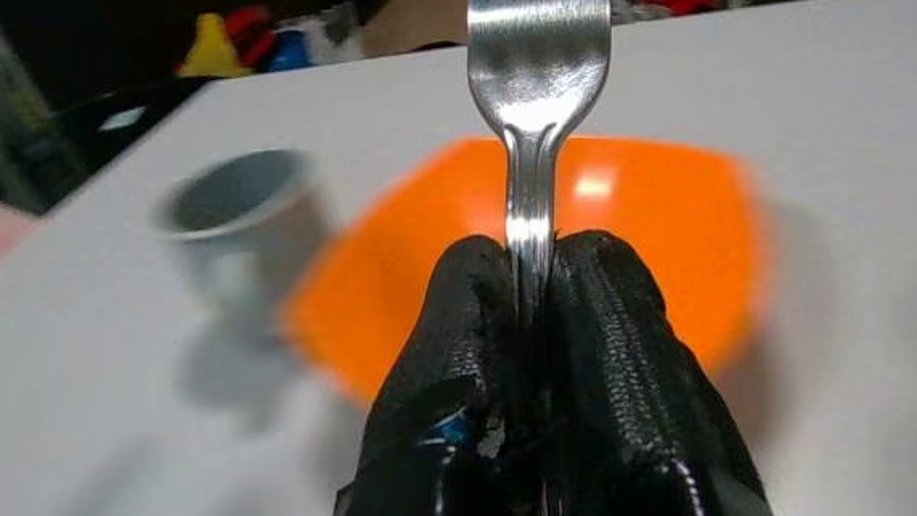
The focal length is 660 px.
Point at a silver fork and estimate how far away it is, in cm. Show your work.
Location: (538, 31)
Opposite edges: (477, 104), (594, 101)
Apparent size = √((594 − 477)² + (104 − 101)²) = 117 px
Actual size ≈ 2.0 cm
Depth = focal length × actual size ÷ apparent size = 660 × 2.0 ÷ 117 = 11.3 cm
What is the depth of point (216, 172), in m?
0.333
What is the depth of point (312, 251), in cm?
32.1
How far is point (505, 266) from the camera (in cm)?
8.9
